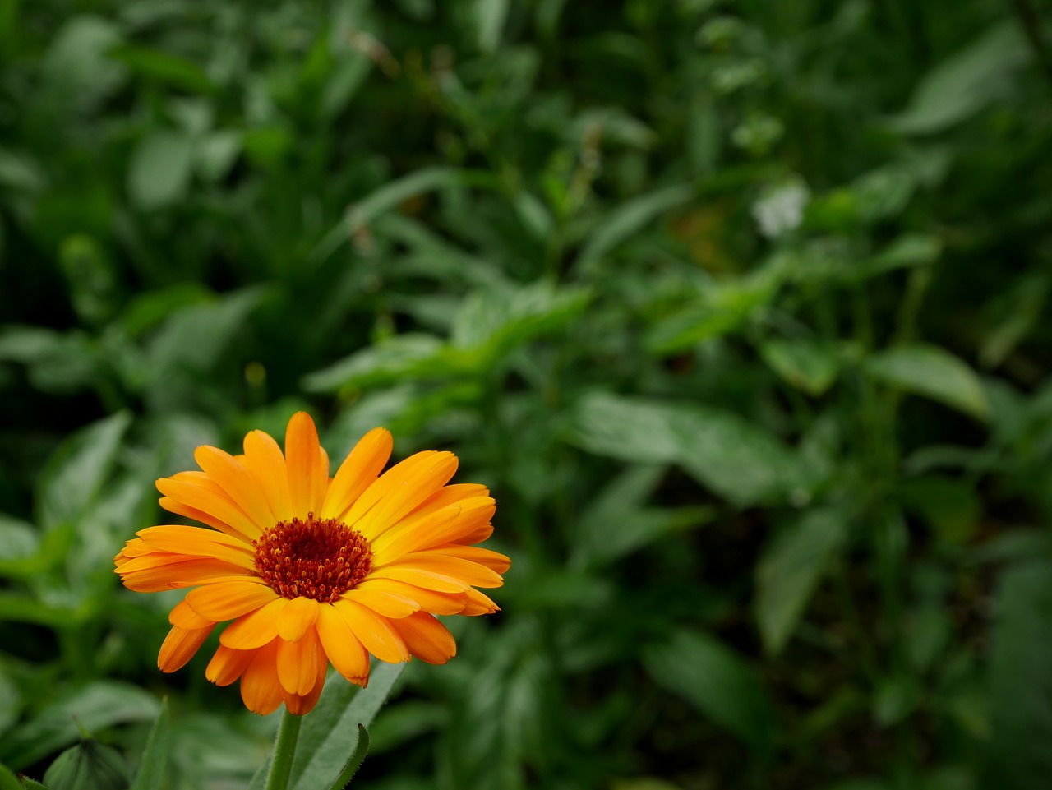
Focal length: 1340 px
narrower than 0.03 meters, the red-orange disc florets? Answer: Yes
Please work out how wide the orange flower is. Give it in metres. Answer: 0.055 meters
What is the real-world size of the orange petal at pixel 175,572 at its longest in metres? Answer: 0.018 meters
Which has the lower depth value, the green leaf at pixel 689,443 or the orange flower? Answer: The orange flower
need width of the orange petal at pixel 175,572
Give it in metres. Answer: 0.005 meters
